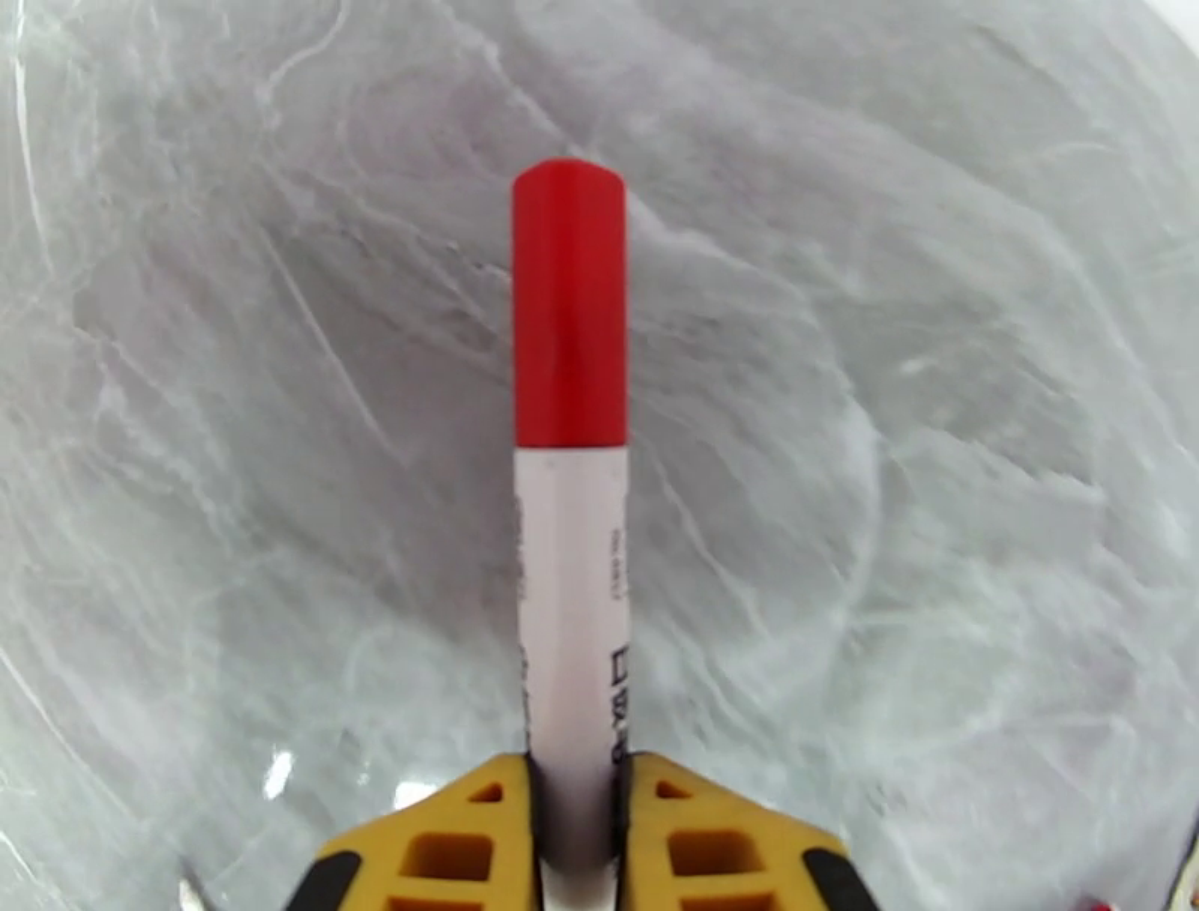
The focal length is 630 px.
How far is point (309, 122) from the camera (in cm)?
12.6
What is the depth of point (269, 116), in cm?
12.5
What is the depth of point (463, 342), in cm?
13.1
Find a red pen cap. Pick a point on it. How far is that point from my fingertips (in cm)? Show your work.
Where the fingertips would meet: pixel (601, 779), depth ≈ 9.0 cm
Red pen cap: pixel (568, 204), depth ≈ 7.0 cm
Ahead = object depth - fingertip depth = 7.0 - 9.0 = -2.0 cm
Right of the fingertips ≈ -0.4 cm
Down from the fingertips ≈ -8.0 cm
Distance = √(ahead² + right² + down²) = √((-2.0)² + (-0.4)² + (-8.0)²) = 8.3 cm
